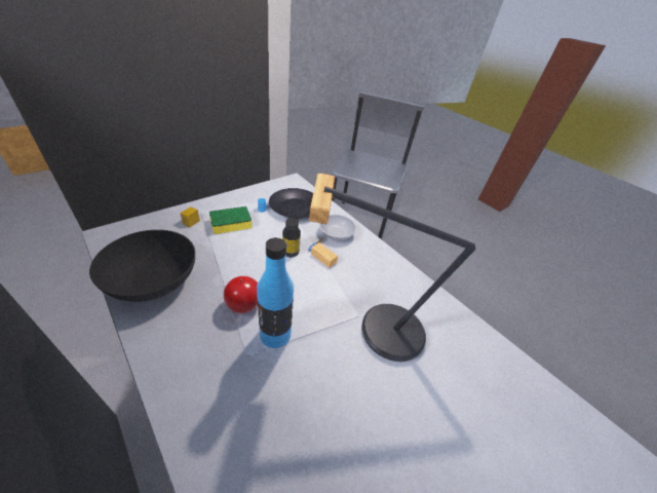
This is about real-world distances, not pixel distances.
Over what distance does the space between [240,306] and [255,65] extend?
30.83 inches

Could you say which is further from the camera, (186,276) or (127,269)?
(127,269)

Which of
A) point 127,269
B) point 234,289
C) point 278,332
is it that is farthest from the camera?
point 127,269

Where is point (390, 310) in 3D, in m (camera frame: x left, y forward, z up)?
(-0.130, 0.651, -0.134)

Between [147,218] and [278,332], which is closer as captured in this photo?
[278,332]

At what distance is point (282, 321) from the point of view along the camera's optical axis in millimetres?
527

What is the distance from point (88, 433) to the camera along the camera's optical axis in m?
0.839

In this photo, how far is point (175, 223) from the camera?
31.70 inches

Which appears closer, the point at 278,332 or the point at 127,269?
the point at 278,332

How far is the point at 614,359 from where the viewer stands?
170.7cm

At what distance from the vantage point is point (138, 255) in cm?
68.2

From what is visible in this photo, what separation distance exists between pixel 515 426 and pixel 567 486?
9.1 centimetres

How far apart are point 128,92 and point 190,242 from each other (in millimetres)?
472

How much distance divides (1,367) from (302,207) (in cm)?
70.2

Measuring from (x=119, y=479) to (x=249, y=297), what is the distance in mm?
832

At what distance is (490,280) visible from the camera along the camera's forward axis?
206.4 cm

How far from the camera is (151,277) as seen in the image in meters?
0.661

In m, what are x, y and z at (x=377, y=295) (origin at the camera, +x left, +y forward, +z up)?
(-0.110, 0.702, -0.110)

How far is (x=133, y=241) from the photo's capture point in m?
0.676

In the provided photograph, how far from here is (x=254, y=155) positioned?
3.798 ft

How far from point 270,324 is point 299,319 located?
11.1 centimetres

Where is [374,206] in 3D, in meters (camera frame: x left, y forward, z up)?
(-0.064, 0.433, 0.055)

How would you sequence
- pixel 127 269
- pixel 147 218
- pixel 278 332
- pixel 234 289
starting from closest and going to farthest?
pixel 278 332
pixel 234 289
pixel 127 269
pixel 147 218
